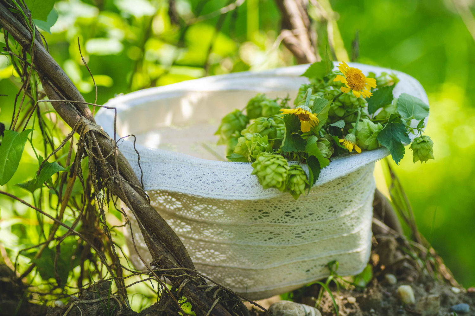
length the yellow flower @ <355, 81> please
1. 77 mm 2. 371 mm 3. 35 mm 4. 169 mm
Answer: 3. 35 mm
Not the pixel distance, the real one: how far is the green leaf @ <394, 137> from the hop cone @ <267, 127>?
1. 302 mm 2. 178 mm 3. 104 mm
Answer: 3. 104 mm
